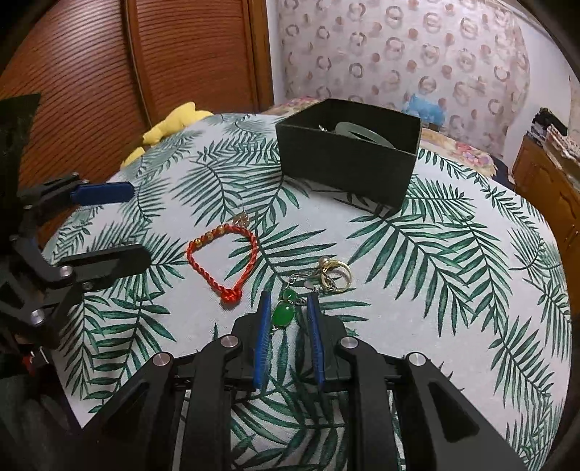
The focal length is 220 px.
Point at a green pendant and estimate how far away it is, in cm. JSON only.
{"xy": [282, 314], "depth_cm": 13.0}
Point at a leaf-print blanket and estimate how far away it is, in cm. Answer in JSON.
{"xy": [460, 278], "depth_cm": 13.2}
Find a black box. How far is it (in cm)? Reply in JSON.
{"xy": [361, 167], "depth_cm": 17.3}
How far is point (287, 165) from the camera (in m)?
0.215
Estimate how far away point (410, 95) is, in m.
1.366
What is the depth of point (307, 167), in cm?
20.3
